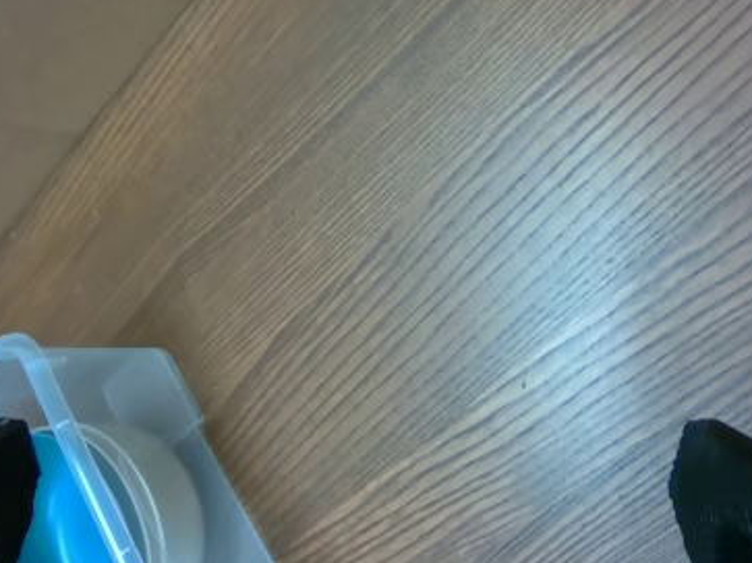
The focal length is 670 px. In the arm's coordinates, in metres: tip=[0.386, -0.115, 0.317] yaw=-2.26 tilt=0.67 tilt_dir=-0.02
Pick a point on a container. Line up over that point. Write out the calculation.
Container: pixel (104, 394)
Going straight down, the gripper lands at: (593, 315)
Error right in the image ≈ -0.333 m
Error up in the image ≈ -0.069 m
Image right, in the arm's axes = (cos(yaw), sin(yaw)) = (cos(-2.26), sin(-2.26)) = (-0.636, -0.772)
Image up, in the arm's axes = (-sin(yaw), cos(yaw)) = (0.772, -0.636)
Move = error right × image right + error up × image up = -0.333 × (-0.636, -0.772) + (-0.069) × (0.772, -0.636) = (0.159, 0.301) m
Goal = tip + move = (0.386, -0.115) + (0.159, 0.301) = (0.545, 0.186) m
Distance to move = √(0.159² + 0.301²) = 0.340 m
Lined up before moving (within 0.02 m)? 0.340 ≥ 0.02, so no
